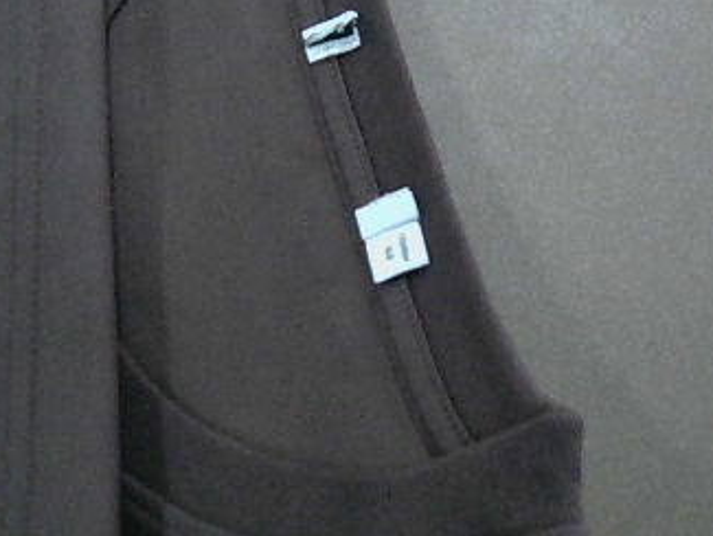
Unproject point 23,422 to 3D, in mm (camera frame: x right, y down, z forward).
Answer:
(-70, 33, 213)

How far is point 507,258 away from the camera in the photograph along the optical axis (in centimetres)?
21.4

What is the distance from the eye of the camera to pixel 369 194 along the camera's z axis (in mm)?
223

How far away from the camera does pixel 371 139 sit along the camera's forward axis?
22.8 cm

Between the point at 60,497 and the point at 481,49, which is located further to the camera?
the point at 481,49

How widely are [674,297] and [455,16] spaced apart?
0.276 feet

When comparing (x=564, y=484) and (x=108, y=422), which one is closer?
(x=564, y=484)

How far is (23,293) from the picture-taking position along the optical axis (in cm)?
22.8

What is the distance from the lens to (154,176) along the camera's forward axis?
234 mm

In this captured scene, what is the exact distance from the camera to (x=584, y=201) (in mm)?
217

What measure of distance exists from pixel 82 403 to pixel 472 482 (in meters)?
0.083

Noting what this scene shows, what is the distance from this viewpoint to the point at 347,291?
0.215 m

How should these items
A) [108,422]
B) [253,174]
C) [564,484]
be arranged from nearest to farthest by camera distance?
[564,484], [108,422], [253,174]

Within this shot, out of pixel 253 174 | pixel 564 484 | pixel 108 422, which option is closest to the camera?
pixel 564 484

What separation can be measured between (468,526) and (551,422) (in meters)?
0.025

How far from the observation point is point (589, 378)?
20.2 cm

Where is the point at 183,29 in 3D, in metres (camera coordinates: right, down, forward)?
(-0.042, -0.058, 0.249)

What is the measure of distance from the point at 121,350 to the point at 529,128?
0.102 m

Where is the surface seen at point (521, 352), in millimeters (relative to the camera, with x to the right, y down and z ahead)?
(33, 17, 205)

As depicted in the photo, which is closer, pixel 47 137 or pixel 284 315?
pixel 284 315

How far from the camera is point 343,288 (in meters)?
0.215

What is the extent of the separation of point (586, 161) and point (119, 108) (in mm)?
110

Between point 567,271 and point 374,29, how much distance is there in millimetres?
75
